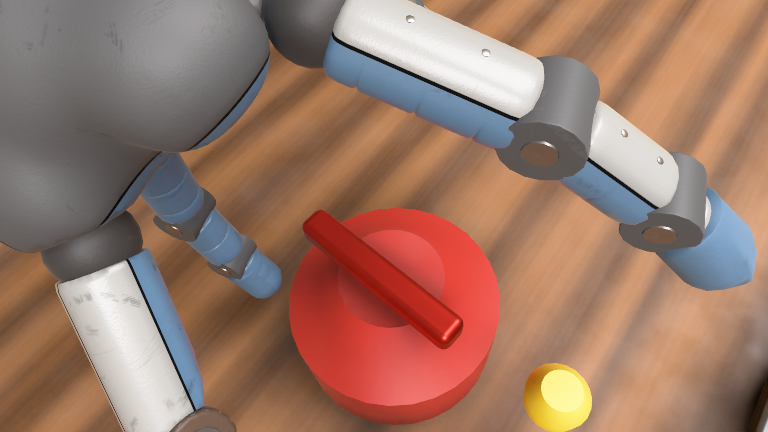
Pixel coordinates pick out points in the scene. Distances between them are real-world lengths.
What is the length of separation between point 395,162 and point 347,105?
0.07 meters

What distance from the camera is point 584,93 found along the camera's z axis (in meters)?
0.12

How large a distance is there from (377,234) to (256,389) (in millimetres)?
117

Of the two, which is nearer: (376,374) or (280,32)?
(280,32)

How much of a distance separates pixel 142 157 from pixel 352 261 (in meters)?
0.13

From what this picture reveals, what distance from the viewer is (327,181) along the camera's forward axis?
0.38 metres

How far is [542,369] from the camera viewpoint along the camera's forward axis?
0.713 feet

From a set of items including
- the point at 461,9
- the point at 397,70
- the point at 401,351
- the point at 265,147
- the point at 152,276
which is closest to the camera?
the point at 397,70

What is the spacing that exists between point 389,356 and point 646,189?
0.15m

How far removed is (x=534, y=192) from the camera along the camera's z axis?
0.36 meters

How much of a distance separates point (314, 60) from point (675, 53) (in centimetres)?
39.7

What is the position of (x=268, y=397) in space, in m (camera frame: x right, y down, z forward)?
(-0.065, 0.102, 0.305)

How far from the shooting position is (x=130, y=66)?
0.10 metres

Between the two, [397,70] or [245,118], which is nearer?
[397,70]

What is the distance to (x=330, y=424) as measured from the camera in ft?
0.97

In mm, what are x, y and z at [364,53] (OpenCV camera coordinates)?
(-4, -36, 119)

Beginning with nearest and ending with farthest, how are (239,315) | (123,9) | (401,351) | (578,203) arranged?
(123,9)
(401,351)
(239,315)
(578,203)

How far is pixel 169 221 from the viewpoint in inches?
9.63

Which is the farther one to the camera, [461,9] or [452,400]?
[461,9]

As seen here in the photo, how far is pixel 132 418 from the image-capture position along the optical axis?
13.7 cm

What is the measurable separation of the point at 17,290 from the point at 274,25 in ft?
1.07

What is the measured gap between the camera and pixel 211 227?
0.858 ft

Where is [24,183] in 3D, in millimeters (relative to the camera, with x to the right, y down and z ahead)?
(-76, -7, 115)
